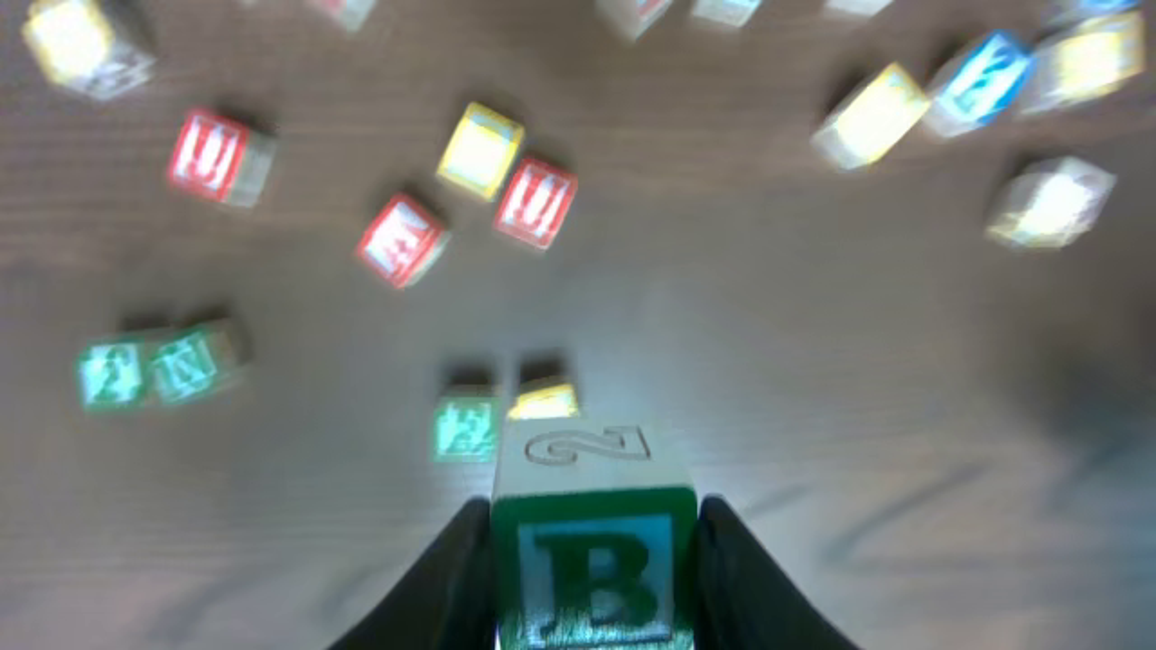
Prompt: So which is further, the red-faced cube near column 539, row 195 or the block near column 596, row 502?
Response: The red-faced cube

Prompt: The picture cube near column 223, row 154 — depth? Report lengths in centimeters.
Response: 28.2 cm

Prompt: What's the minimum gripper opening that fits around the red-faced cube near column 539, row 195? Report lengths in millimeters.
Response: 30 mm

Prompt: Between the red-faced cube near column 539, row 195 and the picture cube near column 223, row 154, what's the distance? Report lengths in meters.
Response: 0.154 m

